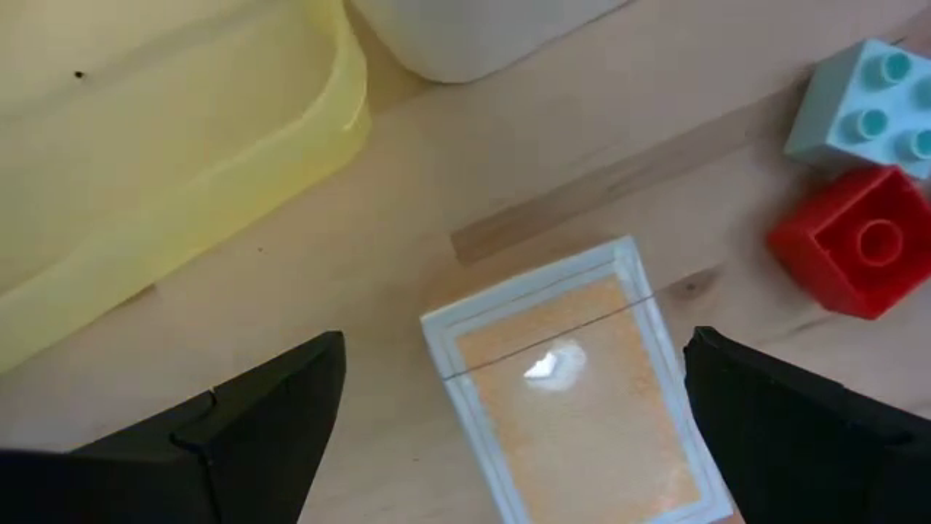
up/down move to align with the blue brick at (861, 125) (tool frame) (inches; use signs: + is down): -1.9
the blue brick at (861, 125) depth along approach from the gripper tips (inches): 1.5
L/R of the blue brick at (861, 125) w.r.t. gripper: right
